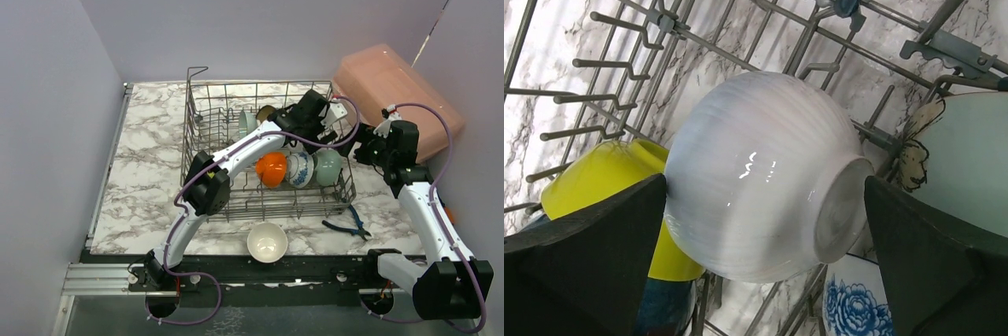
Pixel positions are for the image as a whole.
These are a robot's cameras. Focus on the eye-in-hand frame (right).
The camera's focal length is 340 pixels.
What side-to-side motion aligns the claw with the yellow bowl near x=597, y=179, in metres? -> From here, 0.095 metres left.
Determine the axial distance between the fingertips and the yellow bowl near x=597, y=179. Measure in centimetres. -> Close to 2.1 centimetres.
